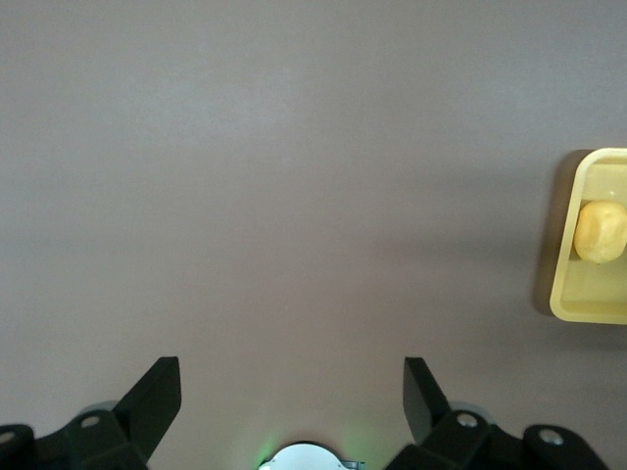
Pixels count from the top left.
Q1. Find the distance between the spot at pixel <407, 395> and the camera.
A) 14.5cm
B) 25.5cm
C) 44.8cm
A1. A

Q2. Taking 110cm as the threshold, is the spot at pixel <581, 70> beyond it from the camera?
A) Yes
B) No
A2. B

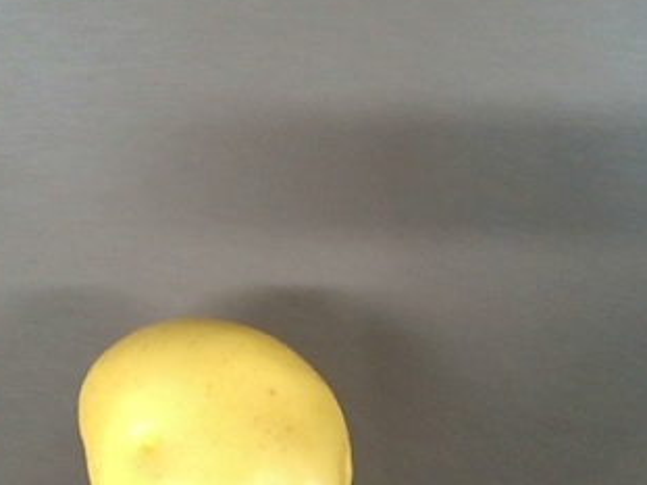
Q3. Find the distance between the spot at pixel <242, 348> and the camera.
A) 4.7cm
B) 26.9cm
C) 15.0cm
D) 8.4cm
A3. C

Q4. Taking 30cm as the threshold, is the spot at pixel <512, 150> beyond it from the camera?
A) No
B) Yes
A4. A

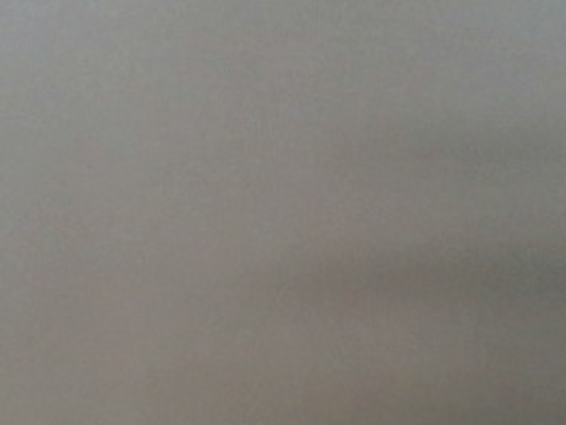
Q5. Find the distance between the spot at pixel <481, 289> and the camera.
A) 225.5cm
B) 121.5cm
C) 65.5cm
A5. C

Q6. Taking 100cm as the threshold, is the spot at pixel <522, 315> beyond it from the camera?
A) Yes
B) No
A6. B

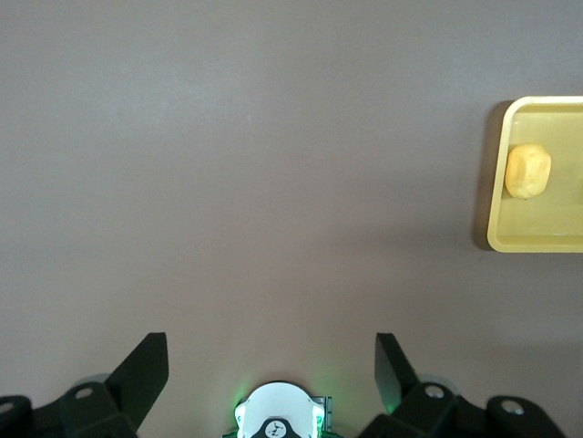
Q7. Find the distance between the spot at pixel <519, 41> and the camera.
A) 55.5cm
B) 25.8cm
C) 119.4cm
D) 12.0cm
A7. A

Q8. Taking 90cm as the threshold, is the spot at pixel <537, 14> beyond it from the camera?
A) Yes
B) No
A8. B

